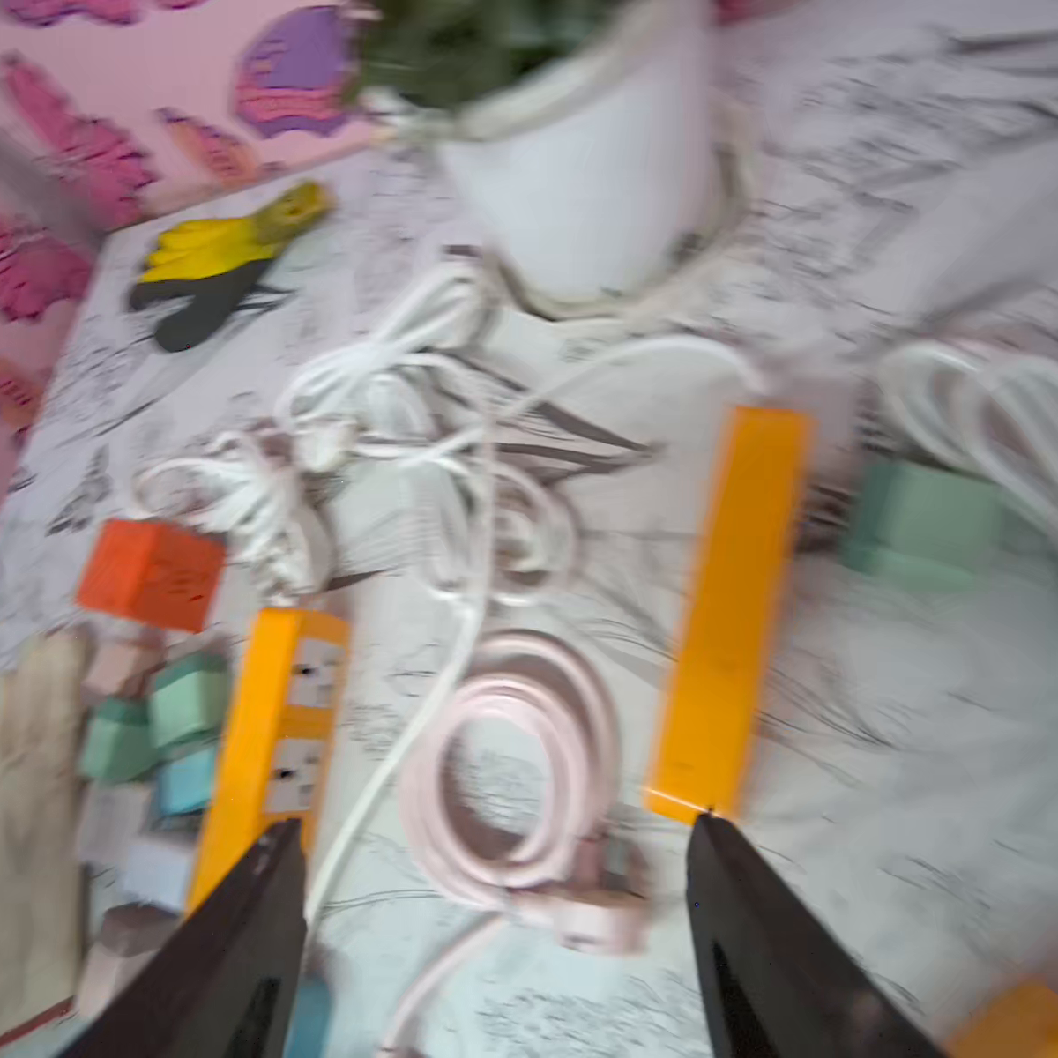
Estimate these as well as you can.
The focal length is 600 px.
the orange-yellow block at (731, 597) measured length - 0.154 m.
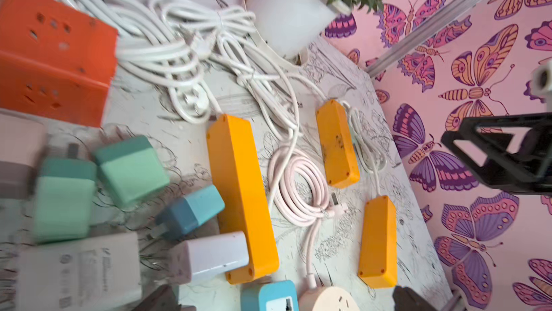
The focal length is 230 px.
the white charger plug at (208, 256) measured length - 0.063 m.
